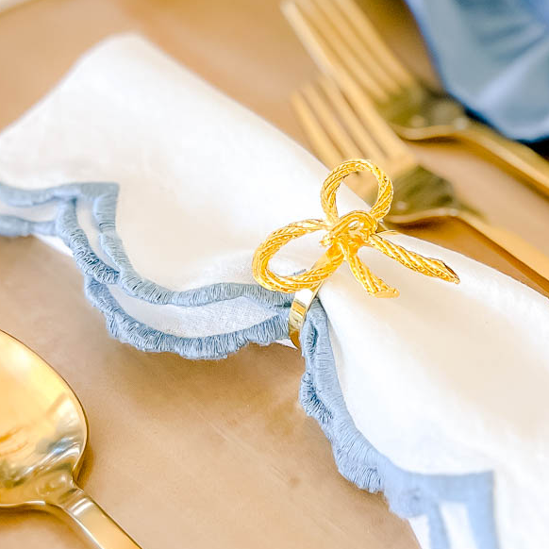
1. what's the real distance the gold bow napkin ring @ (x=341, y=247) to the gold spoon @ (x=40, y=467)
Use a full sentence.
A straight line from the gold bow napkin ring @ (x=341, y=247) to the gold spoon @ (x=40, y=467) would be 8.4 cm long.
